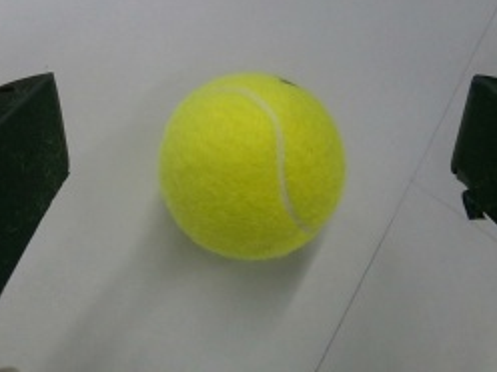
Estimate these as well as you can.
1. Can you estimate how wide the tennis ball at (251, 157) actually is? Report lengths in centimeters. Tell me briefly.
Edge to edge, the tennis ball at (251, 157) spans 5.9 centimeters.
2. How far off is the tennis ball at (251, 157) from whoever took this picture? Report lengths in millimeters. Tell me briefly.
The distance between the lens and the tennis ball at (251, 157) is 126 millimeters.
